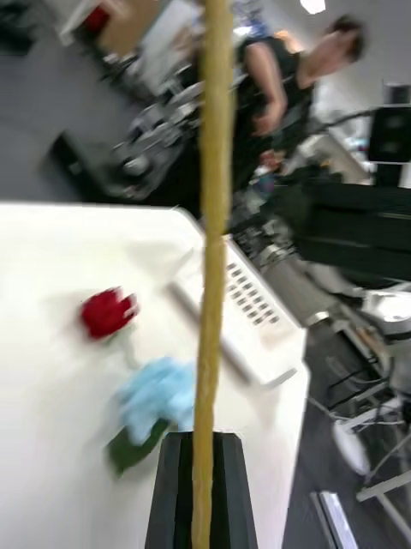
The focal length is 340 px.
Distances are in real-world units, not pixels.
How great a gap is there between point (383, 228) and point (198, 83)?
7.558 feet

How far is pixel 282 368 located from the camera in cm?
78.6

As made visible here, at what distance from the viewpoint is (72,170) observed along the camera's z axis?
2.246 metres

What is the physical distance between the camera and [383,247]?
23.9cm

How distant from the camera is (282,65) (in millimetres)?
1513

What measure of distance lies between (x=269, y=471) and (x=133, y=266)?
493 mm

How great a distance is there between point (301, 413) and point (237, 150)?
1.233m

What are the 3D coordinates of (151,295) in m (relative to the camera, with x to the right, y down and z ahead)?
(-0.112, 0.044, 0.722)

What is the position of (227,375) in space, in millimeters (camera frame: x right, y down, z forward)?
(52, 221, 738)

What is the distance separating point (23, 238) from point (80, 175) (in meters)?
1.857

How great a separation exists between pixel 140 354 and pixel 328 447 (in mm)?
2626

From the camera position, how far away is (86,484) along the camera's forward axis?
377mm

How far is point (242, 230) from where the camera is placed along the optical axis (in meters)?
1.326

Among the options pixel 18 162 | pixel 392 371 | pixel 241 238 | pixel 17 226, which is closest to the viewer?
pixel 392 371

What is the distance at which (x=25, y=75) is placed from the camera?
2.813 metres

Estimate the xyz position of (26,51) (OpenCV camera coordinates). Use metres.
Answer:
(-1.600, -2.027, 3.007)

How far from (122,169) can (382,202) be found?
8.101 ft

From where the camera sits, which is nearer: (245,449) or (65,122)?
(245,449)

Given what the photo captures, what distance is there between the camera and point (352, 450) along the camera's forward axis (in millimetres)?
2741

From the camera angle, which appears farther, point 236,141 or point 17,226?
point 236,141

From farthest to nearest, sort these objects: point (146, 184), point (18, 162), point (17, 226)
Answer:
point (146, 184), point (18, 162), point (17, 226)

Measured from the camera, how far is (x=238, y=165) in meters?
1.690

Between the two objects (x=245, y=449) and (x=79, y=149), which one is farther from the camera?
(x=79, y=149)
